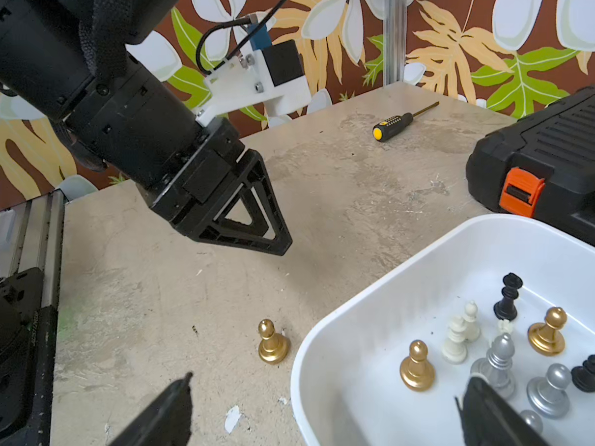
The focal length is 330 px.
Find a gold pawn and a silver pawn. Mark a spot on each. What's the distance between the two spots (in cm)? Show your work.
Gold pawn: pixel (544, 335), depth: about 26.0 cm
Silver pawn: pixel (548, 396), depth: about 22.9 cm
Difference across the image: about 3.4 cm
Depth difference = 26.0 - 22.9 = 3.1 cm
Straight-line distance = sqrt(difference across the image^2 + depth difference^2) = sqrt(3.4^2 + 3.1^2) = 4.6 cm
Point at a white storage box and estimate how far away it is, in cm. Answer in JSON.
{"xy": [383, 437], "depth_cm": 23.2}
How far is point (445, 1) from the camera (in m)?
0.654
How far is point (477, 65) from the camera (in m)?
0.649
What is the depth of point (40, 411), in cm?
27.4
